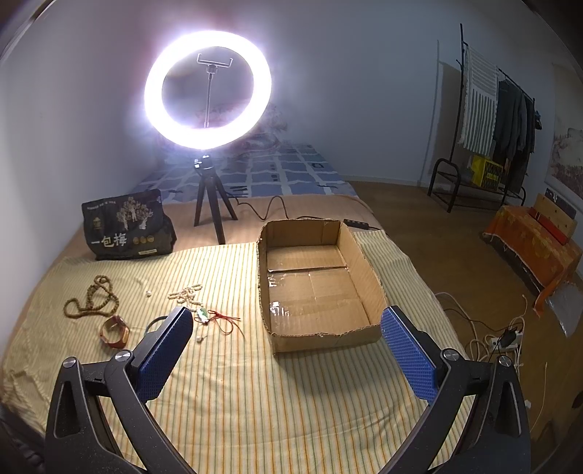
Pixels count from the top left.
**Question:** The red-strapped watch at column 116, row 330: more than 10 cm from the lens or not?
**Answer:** yes

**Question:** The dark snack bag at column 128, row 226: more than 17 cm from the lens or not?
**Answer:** yes

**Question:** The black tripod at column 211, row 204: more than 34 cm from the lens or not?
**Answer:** yes

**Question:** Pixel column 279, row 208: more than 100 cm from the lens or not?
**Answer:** no

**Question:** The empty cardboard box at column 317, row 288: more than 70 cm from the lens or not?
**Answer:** no

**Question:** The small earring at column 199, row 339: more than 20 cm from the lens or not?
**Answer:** yes

